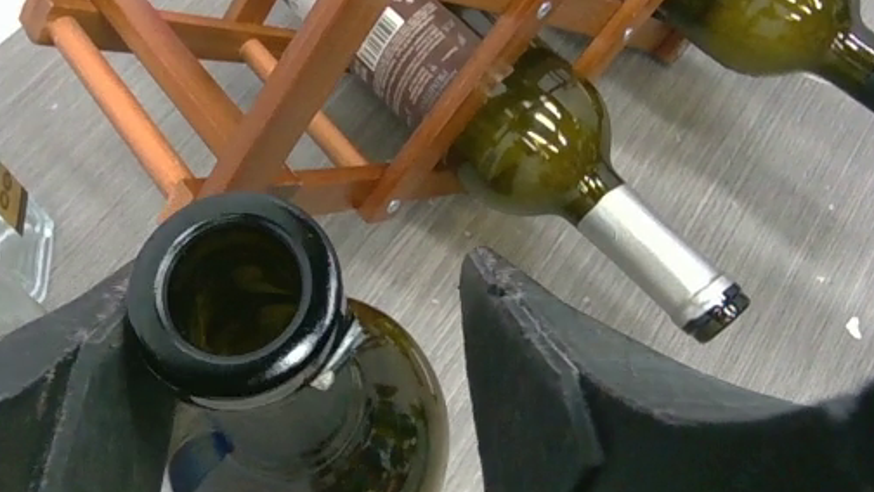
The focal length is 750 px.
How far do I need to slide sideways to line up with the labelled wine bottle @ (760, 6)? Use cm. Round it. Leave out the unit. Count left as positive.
-20
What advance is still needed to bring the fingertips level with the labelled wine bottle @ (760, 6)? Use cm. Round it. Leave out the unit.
20
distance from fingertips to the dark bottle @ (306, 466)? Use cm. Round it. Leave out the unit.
4
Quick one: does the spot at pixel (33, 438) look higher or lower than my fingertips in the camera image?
lower
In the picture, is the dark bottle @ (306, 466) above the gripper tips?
no
